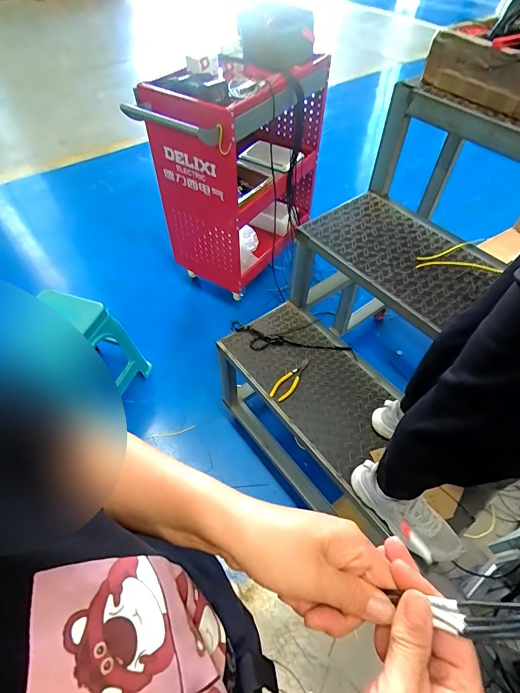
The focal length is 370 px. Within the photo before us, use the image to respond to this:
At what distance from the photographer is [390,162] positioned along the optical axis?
1.021 meters

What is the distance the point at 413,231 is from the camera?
3.261ft

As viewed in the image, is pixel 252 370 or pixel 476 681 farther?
pixel 252 370

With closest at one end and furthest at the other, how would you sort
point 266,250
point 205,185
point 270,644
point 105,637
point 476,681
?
point 105,637 → point 476,681 → point 270,644 → point 205,185 → point 266,250

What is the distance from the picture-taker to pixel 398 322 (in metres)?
1.828

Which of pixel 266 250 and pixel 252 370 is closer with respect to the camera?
pixel 252 370

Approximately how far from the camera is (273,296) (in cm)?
187.1

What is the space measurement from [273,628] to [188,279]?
147.8 cm

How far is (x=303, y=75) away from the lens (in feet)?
4.846

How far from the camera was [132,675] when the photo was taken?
0.162m

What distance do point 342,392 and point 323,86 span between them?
1413mm

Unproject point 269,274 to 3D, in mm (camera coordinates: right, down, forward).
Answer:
(50, -365, 1849)

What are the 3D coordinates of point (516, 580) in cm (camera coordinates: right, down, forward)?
(75.8, 69.2, 108.3)

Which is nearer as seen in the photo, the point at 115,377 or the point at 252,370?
the point at 252,370

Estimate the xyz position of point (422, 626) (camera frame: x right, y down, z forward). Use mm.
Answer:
(100, 172, 225)

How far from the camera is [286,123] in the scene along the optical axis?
1822 mm

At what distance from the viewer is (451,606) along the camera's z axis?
227 millimetres

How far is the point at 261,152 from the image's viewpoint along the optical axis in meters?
1.804

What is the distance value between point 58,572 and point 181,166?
1.474 meters

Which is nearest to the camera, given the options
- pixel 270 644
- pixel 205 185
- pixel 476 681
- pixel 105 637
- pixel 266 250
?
pixel 105 637

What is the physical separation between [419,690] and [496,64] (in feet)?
3.314

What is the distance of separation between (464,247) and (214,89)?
0.999m

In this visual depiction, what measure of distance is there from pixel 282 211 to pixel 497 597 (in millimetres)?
1658
